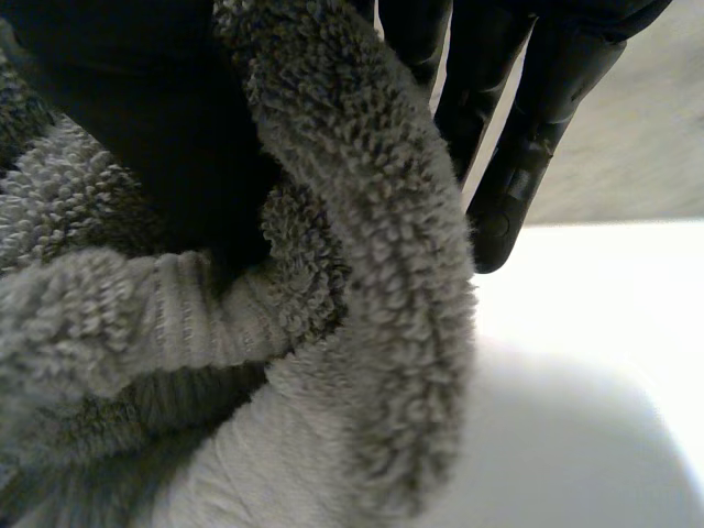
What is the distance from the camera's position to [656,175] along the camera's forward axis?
1.546ft

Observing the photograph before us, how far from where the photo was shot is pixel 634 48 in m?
0.447

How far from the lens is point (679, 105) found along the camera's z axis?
44.7 centimetres

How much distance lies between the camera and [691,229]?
16.60 inches

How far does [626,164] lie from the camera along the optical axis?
1.569 ft

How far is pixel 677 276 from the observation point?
296 mm

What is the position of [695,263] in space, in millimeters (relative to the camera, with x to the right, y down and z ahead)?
(258, 2, 319)

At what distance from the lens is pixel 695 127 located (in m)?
0.447

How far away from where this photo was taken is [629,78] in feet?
1.496

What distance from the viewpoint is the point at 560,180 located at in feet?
1.662

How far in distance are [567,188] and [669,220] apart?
0.365 ft

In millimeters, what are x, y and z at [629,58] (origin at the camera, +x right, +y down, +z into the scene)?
(296, -212, 451)

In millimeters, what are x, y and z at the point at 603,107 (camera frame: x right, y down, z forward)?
(280, -168, 472)
